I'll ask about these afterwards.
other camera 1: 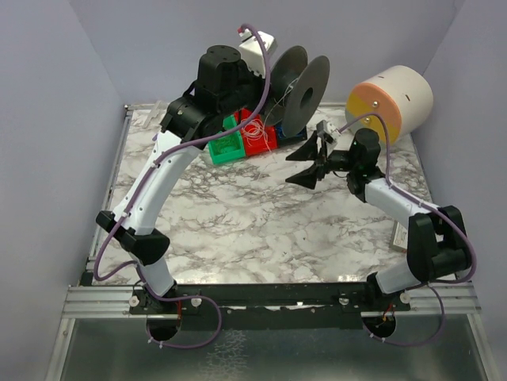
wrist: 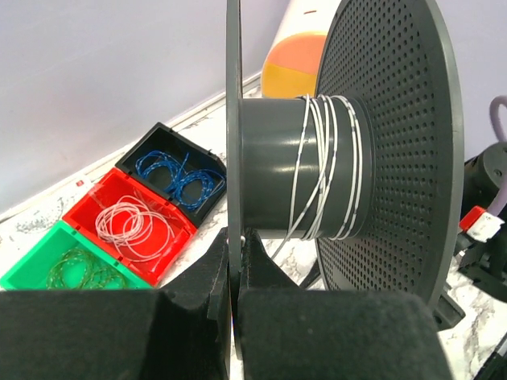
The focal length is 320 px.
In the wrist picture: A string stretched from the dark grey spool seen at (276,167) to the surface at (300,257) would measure 46 centimetres.
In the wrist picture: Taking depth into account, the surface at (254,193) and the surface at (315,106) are 5 centimetres apart.
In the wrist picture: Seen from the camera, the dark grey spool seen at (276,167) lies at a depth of 15 centimetres.
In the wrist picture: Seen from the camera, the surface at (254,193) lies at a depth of 15 centimetres.
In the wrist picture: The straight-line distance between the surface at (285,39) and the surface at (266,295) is 55 centimetres.
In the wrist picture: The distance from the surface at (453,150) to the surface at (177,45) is 57 centimetres.
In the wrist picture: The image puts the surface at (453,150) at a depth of 10 centimetres.
